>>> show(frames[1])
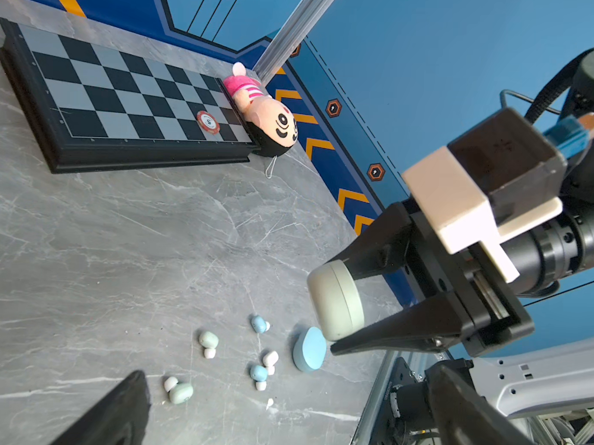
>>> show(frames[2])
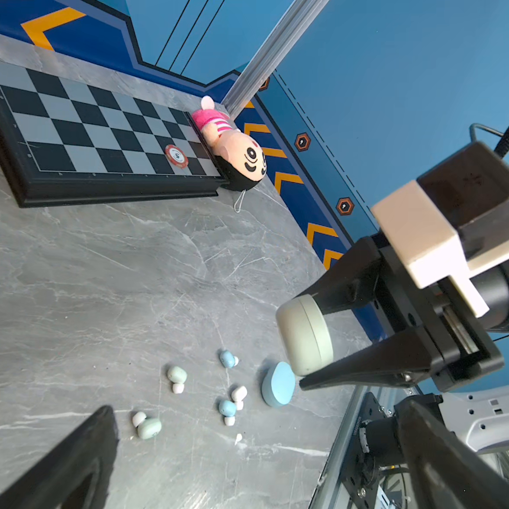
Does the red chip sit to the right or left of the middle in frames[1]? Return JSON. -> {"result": "left"}
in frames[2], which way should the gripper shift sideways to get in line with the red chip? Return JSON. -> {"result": "left"}
